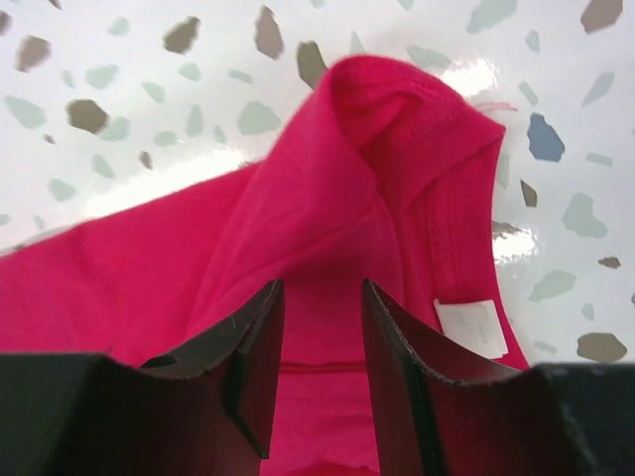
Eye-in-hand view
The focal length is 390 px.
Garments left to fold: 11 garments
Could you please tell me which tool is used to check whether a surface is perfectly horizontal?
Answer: A spirit level.
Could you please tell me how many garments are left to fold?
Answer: There are 11 garments left to fold.
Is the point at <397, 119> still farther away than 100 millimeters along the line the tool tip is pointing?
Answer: no
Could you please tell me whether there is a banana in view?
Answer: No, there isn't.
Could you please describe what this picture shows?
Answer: A bright pinkish-red piece of fabric lies crumpled on a white speckled surface, with two dark gripper fingers in front of it.
